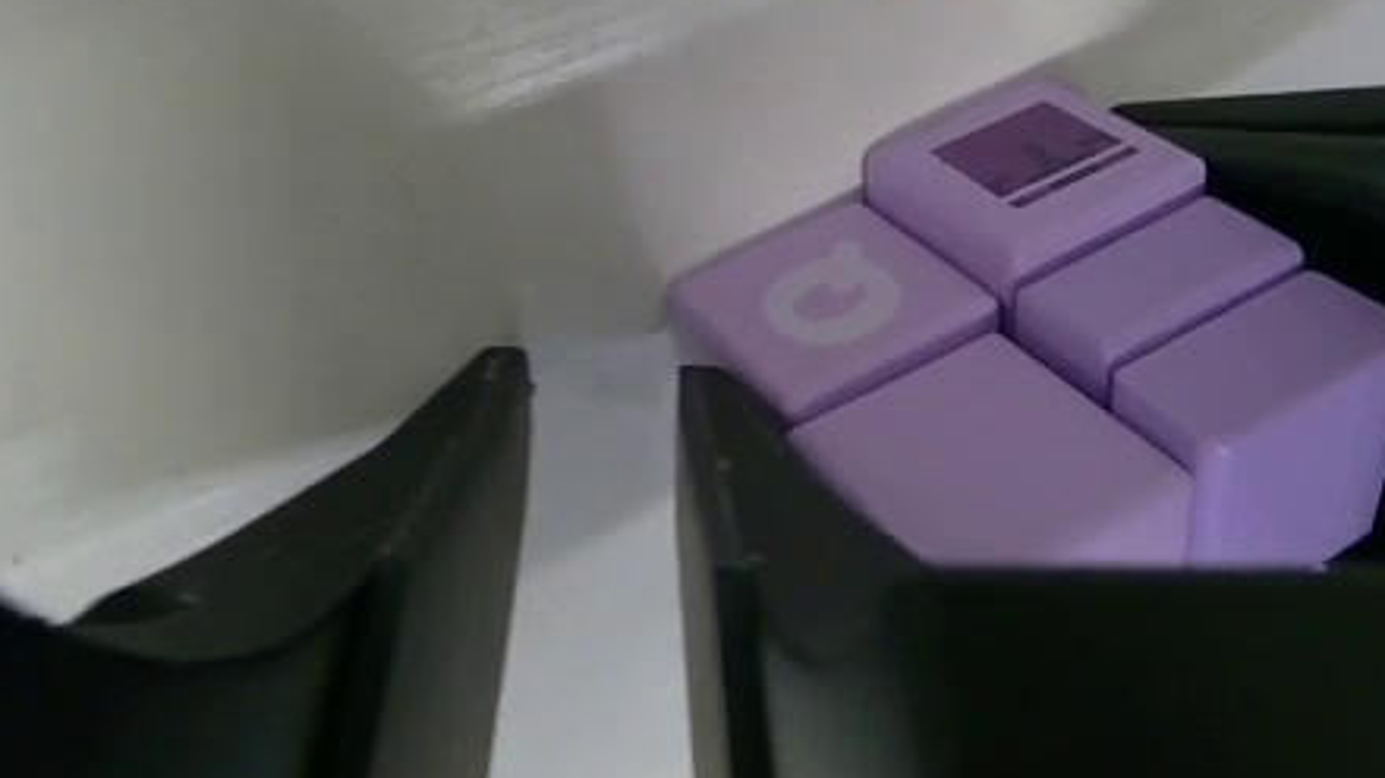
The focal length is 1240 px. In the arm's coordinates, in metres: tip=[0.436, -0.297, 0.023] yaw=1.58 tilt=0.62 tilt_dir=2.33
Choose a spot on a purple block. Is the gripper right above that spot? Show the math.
Purple block: pixel (835, 303)
Spot straight below the gripper: (570, 357)
Offset right in the image ≈ 0.026 m
Offset up in the image ≈ 0.010 m
Image right, in the arm's axes = (cos(yaw), sin(yaw)) = (cos(1.58), sin(1.58)) = (-0.009, 1.000)
Image up, in the arm's axes = (-sin(yaw), cos(yaw)) = (-1.000, -0.009)
Move = offset right · image right + offset up · image up = 0.026 · (-0.009, 1.000) + 0.010 · (-1.000, -0.009) = (-0.010, 0.026) m
Target = tip + move = (0.436, -0.297) + (-0.010, 0.026) = (0.426, -0.271) m
Distance to move = √((-0.010)² + 0.026²) = 0.028 m
Lined up (within 0.02 m)? 0.028 ≥ 0.02, so no
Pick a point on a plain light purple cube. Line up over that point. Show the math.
Plain light purple cube: pixel (1276, 398)
Spot straight below the gripper: (570, 357)
Offset right in the image ≈ 0.051 m
Offset up in the image ≈ 0.014 m, after correcting for the viewing angle (in raw pixels, the point is below the landing spot)
Image right, in the arm's axes = (cos(yaw), sin(yaw)) = (cos(1.58), sin(1.58)) = (-0.009, 1.000)
Image up, in the arm's axes = (-sin(yaw), cos(yaw)) = (-1.000, -0.009)
Move = offset right · image right + offset up · image up = 0.051 · (-0.009, 1.000) + 0.014 · (-1.000, -0.009) = (-0.014, 0.051) m
Target = tip + move = (0.436, -0.297) + (-0.014, 0.051) = (0.422, -0.246) m
Distance to move = √((-0.014)² + 0.051²) = 0.053 m
Lined up already (within 0.02 m)? 0.053 ≥ 0.02, so no
